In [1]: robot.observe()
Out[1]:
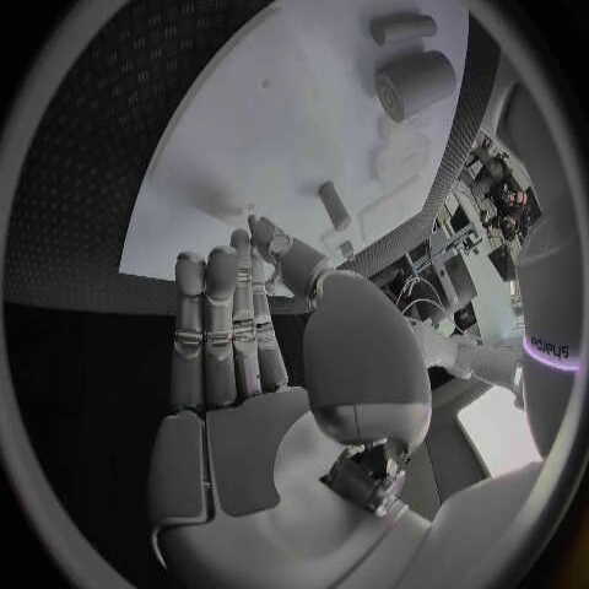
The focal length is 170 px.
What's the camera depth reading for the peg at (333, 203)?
134 mm
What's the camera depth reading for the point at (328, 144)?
114 mm
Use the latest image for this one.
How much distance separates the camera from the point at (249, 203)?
135 mm
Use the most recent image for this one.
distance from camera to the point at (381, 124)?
106 mm
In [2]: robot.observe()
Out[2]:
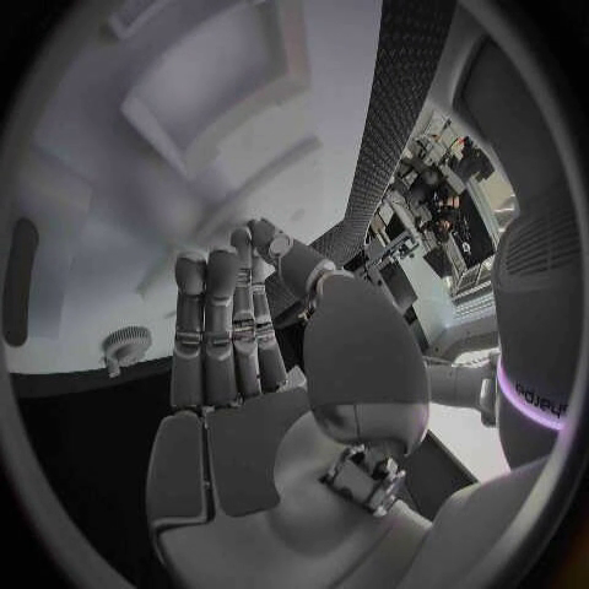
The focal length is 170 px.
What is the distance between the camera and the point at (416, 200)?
1754 mm
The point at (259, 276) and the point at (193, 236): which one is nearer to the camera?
The point at (193, 236)
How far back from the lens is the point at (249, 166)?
92 mm
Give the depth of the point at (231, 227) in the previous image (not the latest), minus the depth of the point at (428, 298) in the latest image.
-2496 mm
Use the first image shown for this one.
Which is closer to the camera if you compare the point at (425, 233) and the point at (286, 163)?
The point at (286, 163)
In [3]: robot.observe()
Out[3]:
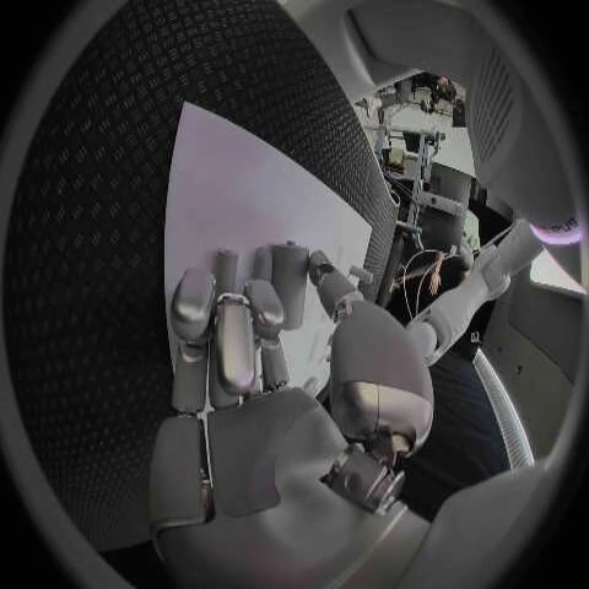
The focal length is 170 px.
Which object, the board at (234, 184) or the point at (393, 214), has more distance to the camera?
The point at (393, 214)
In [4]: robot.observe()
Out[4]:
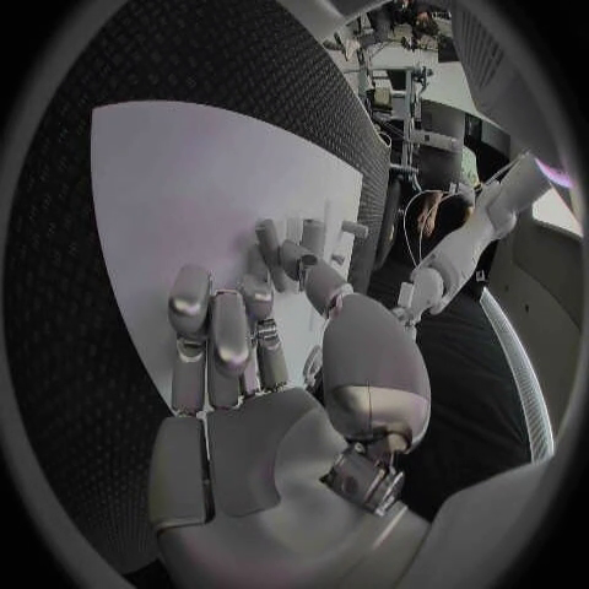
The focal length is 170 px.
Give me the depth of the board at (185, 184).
79 mm
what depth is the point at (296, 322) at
235 mm
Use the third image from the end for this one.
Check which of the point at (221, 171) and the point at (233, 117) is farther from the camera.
The point at (221, 171)
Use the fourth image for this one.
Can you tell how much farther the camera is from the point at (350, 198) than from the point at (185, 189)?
191 mm
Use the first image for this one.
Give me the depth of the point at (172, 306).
235 mm
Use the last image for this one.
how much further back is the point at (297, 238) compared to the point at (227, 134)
94 mm
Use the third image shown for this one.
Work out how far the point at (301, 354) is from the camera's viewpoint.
261 mm
